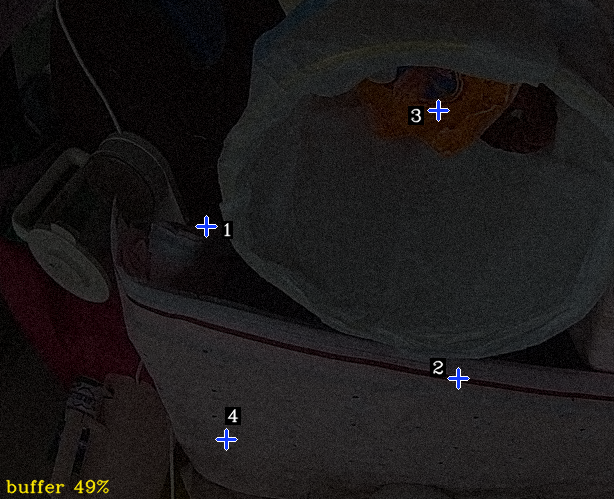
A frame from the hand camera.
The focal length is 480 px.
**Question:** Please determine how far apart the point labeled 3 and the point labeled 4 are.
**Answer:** about 0.540m

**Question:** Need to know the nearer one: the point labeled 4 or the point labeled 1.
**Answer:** the point labeled 1

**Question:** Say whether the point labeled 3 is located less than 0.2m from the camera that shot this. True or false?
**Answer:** false

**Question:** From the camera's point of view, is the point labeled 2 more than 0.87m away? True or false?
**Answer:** false

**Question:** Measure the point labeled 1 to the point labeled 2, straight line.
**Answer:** about 0.282m

